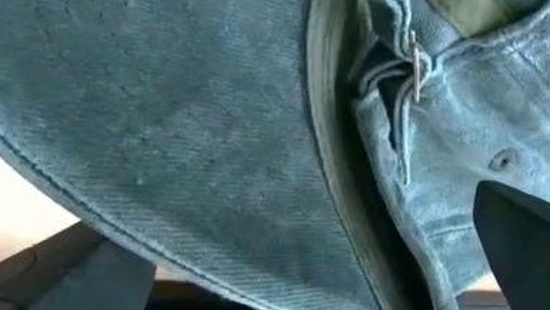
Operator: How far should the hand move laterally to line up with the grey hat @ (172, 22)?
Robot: Around 1.3 in left.
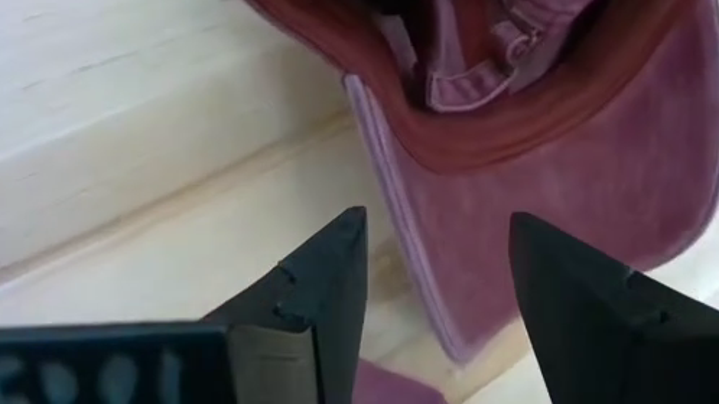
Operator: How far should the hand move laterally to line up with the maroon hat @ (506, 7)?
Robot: Around 1.3 in right.
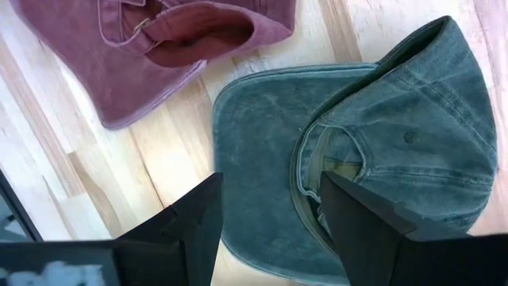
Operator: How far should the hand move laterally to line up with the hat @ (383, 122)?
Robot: Around 3.7 in right.
